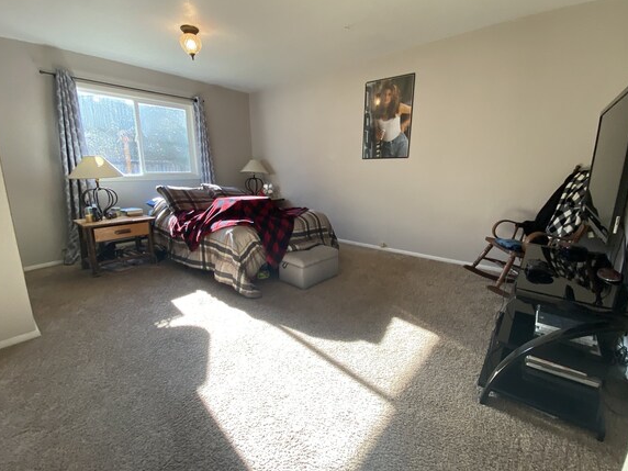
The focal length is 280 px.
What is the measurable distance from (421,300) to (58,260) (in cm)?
395

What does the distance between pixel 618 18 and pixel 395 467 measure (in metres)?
3.43

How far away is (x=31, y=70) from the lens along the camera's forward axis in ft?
9.28

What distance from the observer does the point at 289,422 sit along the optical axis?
1263 millimetres

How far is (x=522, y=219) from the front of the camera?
9.26 feet

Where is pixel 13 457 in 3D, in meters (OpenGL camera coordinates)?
(-1.13, -0.83, -1.07)

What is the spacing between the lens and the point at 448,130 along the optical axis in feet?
10.1

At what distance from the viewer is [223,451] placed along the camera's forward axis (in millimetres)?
1123

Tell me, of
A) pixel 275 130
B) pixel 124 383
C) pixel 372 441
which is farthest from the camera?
pixel 275 130

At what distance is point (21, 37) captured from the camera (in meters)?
2.68

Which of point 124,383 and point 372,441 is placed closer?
point 372,441

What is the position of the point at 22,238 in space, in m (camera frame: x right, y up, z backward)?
(-3.15, -0.03, -2.99)

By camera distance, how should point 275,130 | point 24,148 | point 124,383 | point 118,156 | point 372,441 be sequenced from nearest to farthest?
point 372,441 < point 124,383 < point 24,148 < point 118,156 < point 275,130

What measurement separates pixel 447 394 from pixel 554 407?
0.41 m

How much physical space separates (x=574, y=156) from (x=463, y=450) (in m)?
2.64

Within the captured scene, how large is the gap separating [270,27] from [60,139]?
8.44ft

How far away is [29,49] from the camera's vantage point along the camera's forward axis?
2788 mm

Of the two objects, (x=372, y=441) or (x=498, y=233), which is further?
(x=498, y=233)

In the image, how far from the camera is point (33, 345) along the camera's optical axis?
1.74 m

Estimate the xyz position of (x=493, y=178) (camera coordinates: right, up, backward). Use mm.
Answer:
(1808, 583, -2905)

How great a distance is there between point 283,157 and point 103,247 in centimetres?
282

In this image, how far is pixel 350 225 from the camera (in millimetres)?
4112

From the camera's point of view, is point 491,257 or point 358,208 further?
point 358,208
